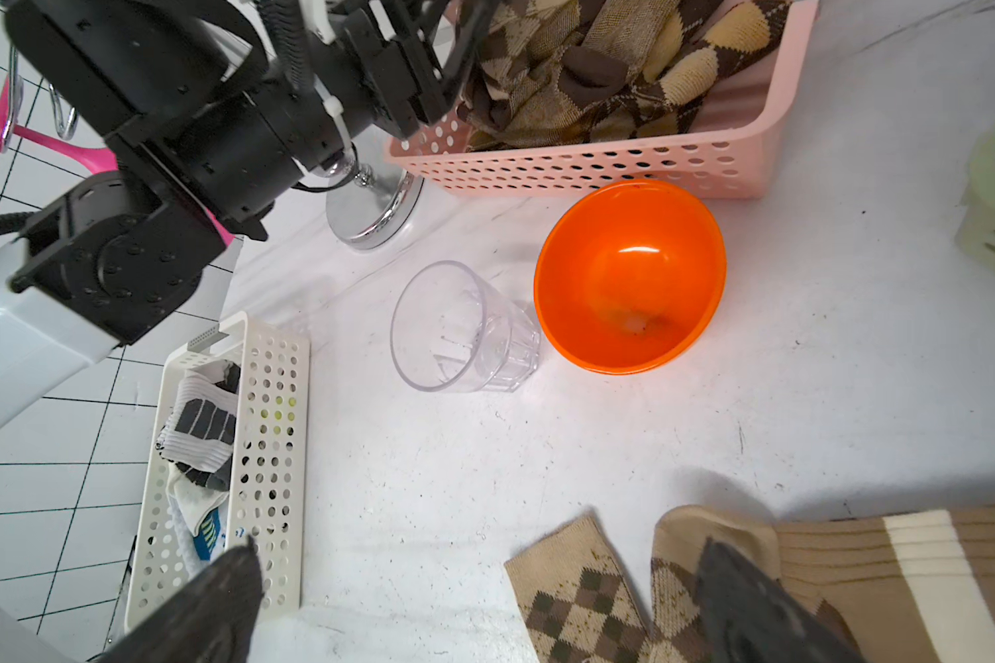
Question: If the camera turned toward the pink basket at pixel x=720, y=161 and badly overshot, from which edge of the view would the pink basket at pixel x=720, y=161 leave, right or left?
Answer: Left

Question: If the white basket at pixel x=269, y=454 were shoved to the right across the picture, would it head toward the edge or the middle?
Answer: The middle

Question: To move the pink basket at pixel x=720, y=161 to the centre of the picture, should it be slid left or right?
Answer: Left

